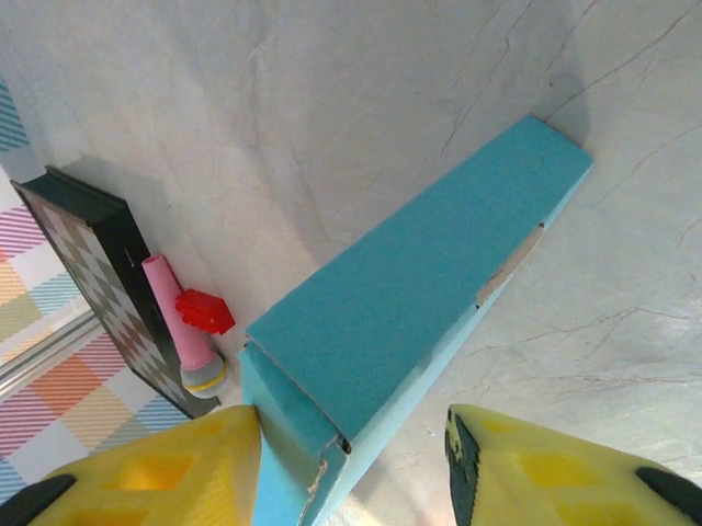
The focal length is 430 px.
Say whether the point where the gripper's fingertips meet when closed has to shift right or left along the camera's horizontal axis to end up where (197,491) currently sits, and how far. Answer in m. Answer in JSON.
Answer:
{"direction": "left", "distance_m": 0.022}

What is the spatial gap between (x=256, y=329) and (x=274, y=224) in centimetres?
20.9

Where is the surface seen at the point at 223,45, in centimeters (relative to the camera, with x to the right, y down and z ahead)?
(-6.4, -11.5, 22.4)

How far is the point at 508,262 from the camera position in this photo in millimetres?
109

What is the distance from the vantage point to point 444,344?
0.304 ft

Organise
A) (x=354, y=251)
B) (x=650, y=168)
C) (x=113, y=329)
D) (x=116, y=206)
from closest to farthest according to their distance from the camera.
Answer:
1. (x=354, y=251)
2. (x=650, y=168)
3. (x=116, y=206)
4. (x=113, y=329)

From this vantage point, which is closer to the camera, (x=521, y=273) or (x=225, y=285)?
(x=521, y=273)

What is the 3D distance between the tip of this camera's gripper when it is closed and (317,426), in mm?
17

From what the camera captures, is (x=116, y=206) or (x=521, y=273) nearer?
(x=521, y=273)

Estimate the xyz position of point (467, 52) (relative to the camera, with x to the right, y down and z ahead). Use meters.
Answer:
(0.043, -0.076, 0.152)

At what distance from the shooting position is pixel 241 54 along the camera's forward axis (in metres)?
0.219

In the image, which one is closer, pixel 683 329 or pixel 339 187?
pixel 683 329

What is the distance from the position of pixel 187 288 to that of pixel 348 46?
34.6cm

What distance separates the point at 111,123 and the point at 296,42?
232mm

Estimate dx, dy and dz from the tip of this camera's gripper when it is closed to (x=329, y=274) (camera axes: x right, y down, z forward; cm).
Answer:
(-0.5, -3.3, 0.4)

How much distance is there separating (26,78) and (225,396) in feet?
1.435

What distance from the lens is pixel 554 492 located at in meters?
0.058

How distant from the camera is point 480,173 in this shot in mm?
127

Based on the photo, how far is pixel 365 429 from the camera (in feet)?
0.257

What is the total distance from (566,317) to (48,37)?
1.356 feet

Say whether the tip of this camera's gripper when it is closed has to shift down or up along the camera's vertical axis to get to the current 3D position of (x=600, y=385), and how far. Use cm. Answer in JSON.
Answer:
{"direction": "down", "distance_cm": 2.1}

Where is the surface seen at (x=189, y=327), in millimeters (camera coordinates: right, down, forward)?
(-170, 68, 466)

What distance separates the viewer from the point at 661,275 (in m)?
0.155

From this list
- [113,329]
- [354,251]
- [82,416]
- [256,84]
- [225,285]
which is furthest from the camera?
[82,416]

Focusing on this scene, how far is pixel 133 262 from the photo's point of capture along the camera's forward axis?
45.2 cm

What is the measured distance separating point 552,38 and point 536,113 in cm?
2.4

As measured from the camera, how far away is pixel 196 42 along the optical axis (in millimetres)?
235
